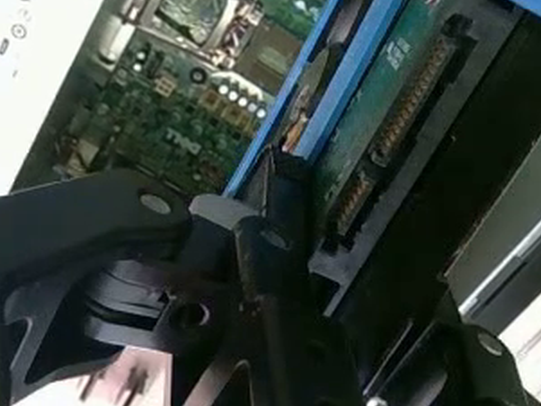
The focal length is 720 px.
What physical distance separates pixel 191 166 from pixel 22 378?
0.423 m

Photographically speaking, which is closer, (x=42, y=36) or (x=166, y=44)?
(x=42, y=36)

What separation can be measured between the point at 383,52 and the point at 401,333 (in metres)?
0.055

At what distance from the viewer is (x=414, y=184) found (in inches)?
4.77

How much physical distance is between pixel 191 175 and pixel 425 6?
0.396m

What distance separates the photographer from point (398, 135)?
4.73 inches

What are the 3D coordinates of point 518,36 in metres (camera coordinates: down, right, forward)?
(-0.026, 0.038, 0.111)

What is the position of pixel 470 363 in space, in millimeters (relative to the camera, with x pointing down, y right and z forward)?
(26, 33, 114)

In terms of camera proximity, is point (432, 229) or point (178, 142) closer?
point (432, 229)

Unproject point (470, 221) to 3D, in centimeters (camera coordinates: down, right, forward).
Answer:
(0.3, 3.4, 12.2)

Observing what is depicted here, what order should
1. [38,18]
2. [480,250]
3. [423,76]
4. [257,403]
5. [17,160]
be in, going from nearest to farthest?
1. [257,403]
2. [423,76]
3. [38,18]
4. [17,160]
5. [480,250]

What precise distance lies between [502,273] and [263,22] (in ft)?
0.720

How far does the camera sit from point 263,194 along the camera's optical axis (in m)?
0.142

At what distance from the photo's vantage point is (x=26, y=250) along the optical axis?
0.089 meters

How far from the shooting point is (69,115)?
45.9 cm

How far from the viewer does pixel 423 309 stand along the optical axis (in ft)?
0.419

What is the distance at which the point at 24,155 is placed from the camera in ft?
1.185

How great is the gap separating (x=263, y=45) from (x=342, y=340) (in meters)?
0.397

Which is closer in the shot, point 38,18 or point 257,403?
point 257,403

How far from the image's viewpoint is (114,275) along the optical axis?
0.346 ft

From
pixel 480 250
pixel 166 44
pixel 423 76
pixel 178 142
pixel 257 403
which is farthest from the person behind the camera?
pixel 178 142

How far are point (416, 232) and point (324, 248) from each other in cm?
1.6

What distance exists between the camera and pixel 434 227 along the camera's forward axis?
0.123m
